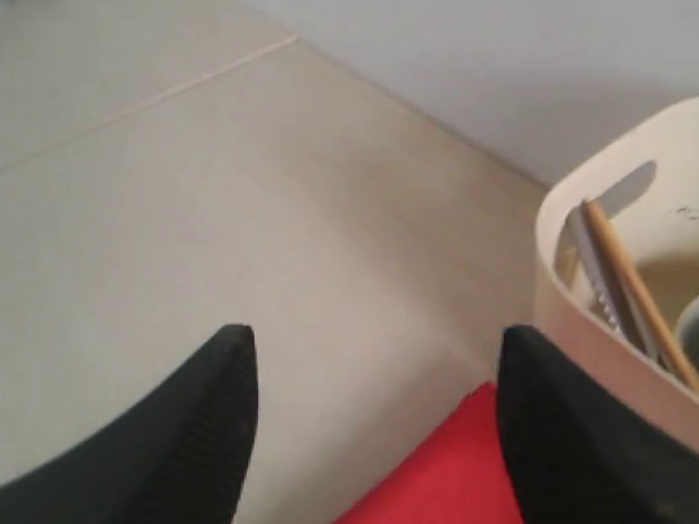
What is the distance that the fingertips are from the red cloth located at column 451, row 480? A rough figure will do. 22 centimetres, roughly.
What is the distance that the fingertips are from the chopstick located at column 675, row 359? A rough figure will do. 17 centimetres, roughly.
